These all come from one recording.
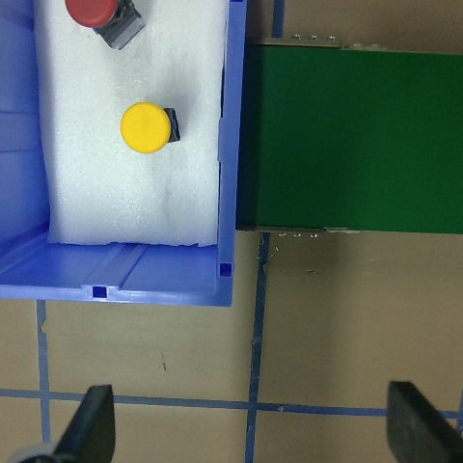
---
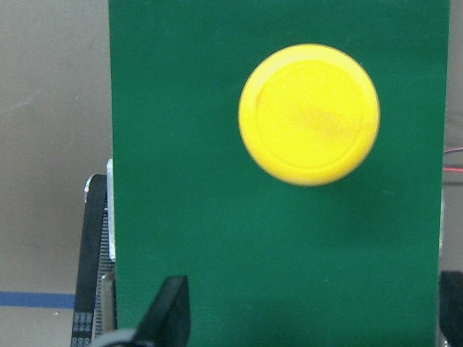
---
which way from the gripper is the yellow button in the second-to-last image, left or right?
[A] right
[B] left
B
